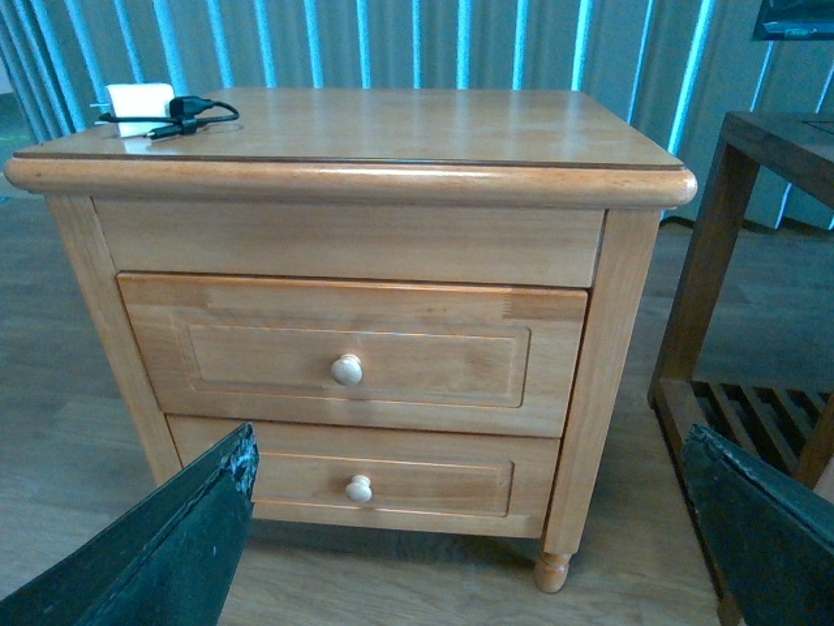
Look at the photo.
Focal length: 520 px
If you cropped inward from the right edge of this photo, which would be cut off first, the pale round knob at <347, 369> or the charger at <141, 103>?
[a] the pale round knob
[b] the charger
Answer: [a]
To move the charger at <141, 103> farther from the middle of the picture, which way would it have to go, left or right?
[a] right
[b] left
Answer: [b]
